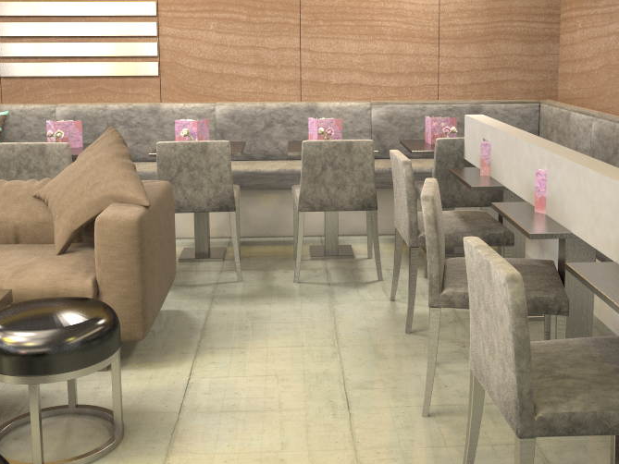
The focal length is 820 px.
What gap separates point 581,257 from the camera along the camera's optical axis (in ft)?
9.48

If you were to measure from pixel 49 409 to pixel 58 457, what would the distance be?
0.31 meters

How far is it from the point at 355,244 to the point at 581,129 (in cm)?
154

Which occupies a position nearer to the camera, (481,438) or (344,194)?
(481,438)

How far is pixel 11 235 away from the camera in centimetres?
357

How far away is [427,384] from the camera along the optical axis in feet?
9.31

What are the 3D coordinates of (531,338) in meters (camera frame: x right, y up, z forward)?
(0.96, -0.46, 3.54)

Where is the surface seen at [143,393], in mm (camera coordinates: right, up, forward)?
(-604, -585, 3080)

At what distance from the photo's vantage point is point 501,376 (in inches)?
77.9

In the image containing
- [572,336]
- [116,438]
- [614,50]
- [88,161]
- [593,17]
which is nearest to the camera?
[116,438]

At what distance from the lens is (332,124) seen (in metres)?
4.80

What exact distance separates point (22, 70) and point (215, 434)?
367 centimetres

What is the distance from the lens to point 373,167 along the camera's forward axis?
4.25 metres

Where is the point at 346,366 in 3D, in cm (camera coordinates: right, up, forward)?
(15, -53, 329)

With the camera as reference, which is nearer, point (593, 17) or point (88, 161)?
point (88, 161)

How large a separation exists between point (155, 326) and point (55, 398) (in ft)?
2.52

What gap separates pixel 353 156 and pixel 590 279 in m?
2.21

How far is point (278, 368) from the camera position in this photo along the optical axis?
328cm

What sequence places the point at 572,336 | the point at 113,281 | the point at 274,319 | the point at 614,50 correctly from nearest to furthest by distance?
the point at 572,336 → the point at 113,281 → the point at 274,319 → the point at 614,50

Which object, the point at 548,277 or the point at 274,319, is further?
the point at 274,319

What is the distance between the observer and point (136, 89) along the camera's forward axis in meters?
5.60

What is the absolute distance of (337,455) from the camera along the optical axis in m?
2.61

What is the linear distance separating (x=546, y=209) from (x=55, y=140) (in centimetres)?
292
